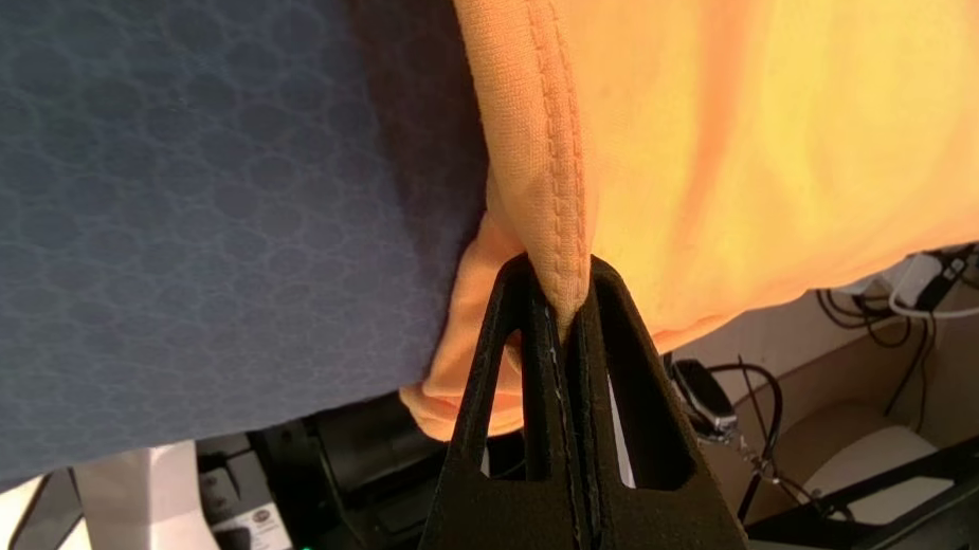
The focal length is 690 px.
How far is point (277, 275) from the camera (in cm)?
12.1
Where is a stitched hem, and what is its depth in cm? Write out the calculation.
Position in the image: (547, 116)
Edge pixels: (482, 125), (578, 107)
Apparent size = sqrt((578 - 482)**2 + (125 - 107)**2) = 98 px
Real size ~ 1.4 cm
Distance from the camera = focal length * real size / apparent size = 690 * 1.4 / 98 = 9.9 cm
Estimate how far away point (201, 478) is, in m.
0.533
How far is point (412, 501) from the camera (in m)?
0.659
